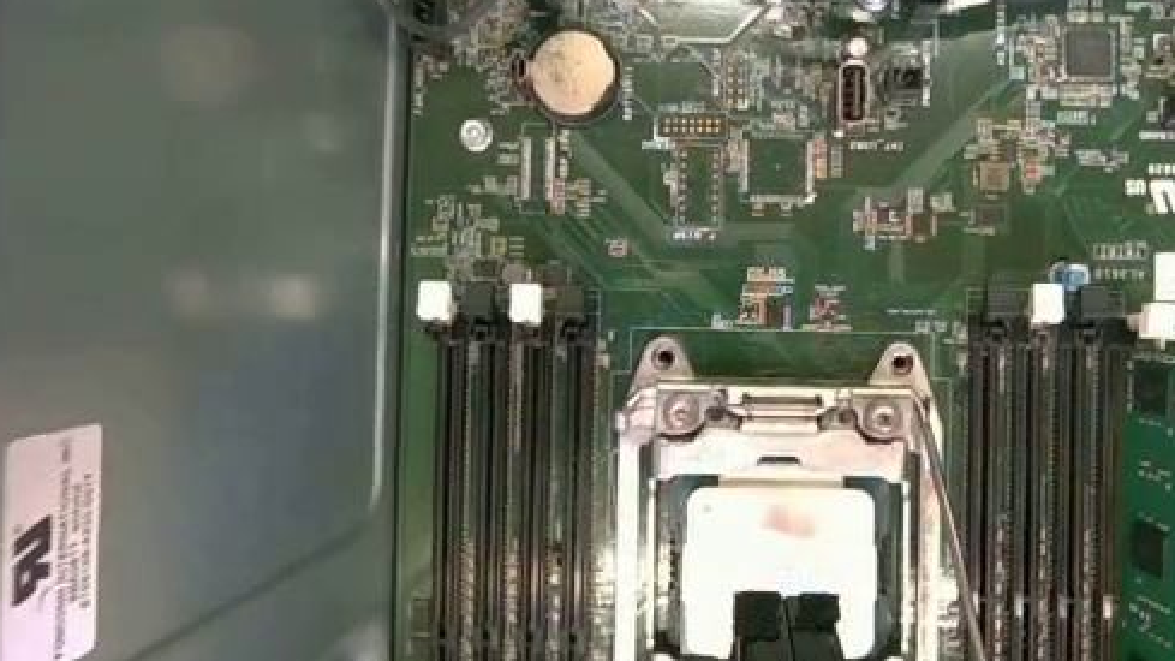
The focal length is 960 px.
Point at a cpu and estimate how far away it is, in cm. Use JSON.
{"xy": [774, 556], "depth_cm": 21.6}
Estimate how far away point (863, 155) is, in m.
0.227
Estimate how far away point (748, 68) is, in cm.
22.8
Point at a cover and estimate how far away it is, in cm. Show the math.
Location: (774, 412)
Edges: (619, 524), (952, 515)
Apparent span = sqrt((952 - 619)^2 + (524 - 515)^2) = 333 px
Physical span: about 7.8 cm
Distance from the camera = focal length * physical span / apparent span = 960 * 7.8 / 333 = 22.5 cm
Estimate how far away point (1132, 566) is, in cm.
21.0
